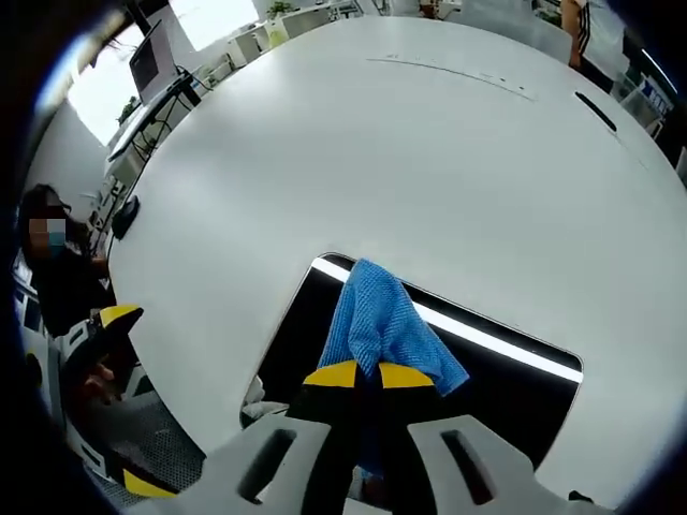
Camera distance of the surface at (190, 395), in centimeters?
It's about 14.3 cm away.
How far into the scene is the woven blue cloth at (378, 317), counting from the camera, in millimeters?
Somewhere near 112 mm.
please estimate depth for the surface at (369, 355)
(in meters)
I'd estimate 0.100 m.
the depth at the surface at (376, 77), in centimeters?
About 25.8 cm.
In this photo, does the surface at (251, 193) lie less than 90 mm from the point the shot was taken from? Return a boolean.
false
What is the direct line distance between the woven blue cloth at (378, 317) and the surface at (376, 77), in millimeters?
It's about 338 mm.
